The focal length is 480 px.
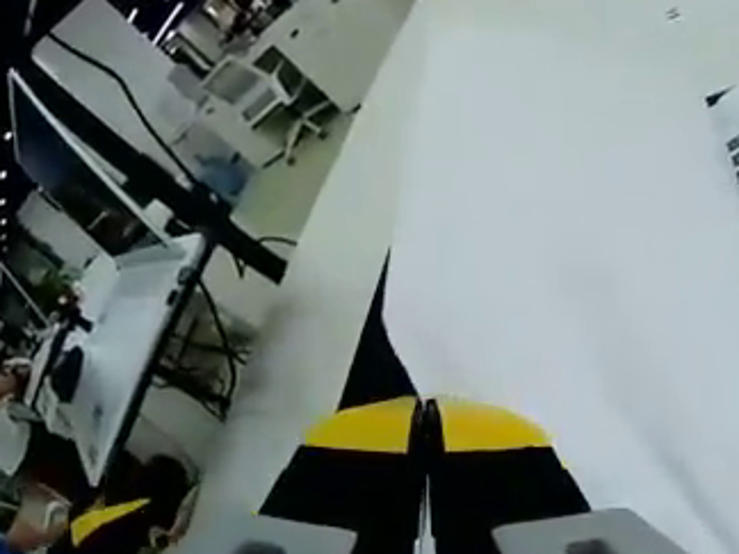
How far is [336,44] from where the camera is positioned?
2.44m

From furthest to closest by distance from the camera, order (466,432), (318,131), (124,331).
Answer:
(318,131)
(124,331)
(466,432)

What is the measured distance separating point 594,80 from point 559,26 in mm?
137

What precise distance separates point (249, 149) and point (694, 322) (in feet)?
11.72

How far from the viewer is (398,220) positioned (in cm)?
46.7

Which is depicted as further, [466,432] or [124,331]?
[124,331]

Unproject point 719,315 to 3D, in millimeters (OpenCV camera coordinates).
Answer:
(164, 26, 186)

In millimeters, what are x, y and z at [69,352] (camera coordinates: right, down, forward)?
(-440, 128, 606)

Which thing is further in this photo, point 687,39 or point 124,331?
point 124,331

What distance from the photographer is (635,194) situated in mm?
263

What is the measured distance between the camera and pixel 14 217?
457.4 cm

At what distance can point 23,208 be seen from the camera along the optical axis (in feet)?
15.09

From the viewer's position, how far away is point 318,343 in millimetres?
455

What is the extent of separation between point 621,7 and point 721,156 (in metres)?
0.26

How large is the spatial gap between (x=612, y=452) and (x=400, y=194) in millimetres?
350

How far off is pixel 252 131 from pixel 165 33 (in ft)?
10.05

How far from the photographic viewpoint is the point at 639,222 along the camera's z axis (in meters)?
0.25

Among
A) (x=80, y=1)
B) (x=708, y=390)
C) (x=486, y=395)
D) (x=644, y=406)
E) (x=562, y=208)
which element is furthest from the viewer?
(x=80, y=1)

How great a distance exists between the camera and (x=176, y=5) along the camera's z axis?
4928 millimetres

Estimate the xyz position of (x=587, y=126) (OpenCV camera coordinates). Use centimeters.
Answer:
(17.0, -11.4, 33.5)

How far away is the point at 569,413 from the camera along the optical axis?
0.23m

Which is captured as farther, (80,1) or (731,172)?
(80,1)

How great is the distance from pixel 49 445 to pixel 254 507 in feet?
5.73
